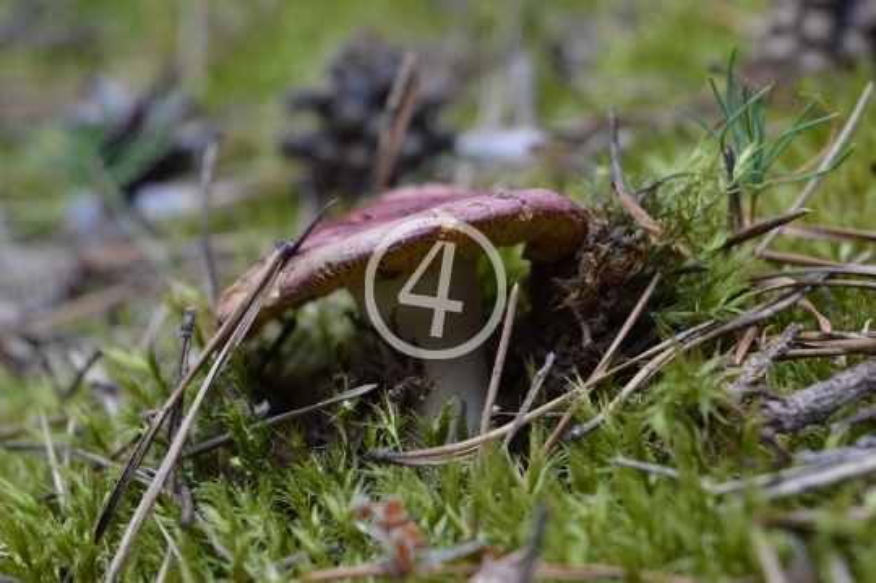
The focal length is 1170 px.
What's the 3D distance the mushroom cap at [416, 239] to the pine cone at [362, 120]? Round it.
around 0.18 meters
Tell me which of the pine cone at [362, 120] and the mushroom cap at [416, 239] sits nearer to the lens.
the mushroom cap
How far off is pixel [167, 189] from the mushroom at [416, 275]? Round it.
around 0.20 meters
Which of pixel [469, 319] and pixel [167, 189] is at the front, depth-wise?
pixel [469, 319]
